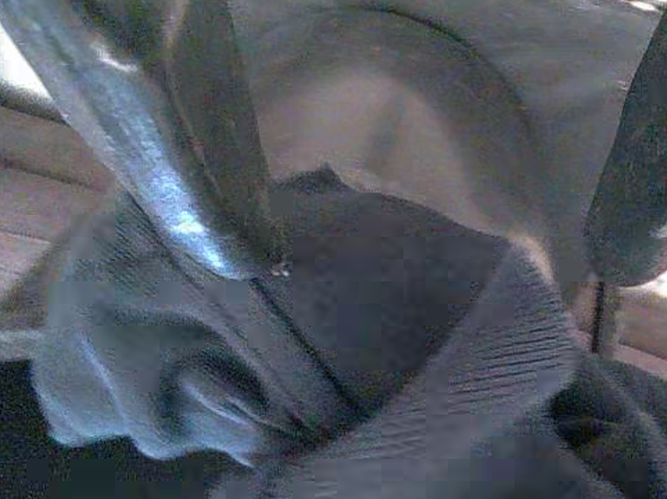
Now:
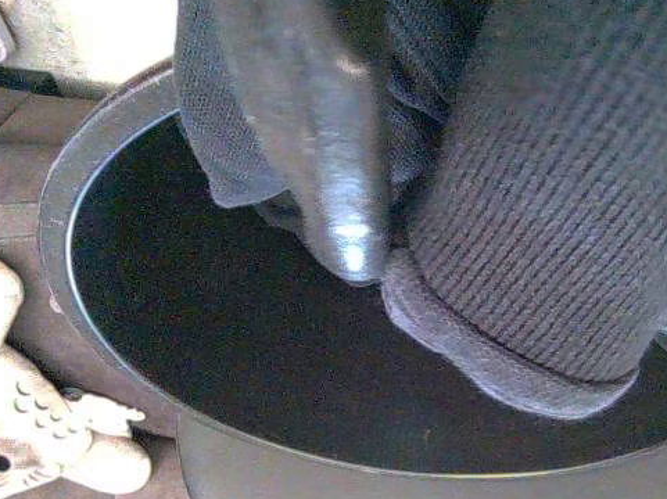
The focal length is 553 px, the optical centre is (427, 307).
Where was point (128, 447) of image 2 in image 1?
out of view
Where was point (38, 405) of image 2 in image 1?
out of view
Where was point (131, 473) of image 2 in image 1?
out of view
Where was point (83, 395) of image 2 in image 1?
out of view
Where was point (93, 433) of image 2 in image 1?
out of view
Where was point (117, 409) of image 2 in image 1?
out of view
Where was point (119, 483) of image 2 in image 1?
out of view
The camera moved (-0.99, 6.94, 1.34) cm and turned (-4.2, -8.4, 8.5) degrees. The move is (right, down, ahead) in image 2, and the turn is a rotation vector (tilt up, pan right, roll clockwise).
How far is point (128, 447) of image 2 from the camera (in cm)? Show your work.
Same point in image 1: out of view, so can't triangulate
Depth by eye ≈ 84.3 cm
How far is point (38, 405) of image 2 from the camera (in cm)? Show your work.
Same point in image 1: out of view, so can't triangulate
Depth by eye ≈ 69.5 cm
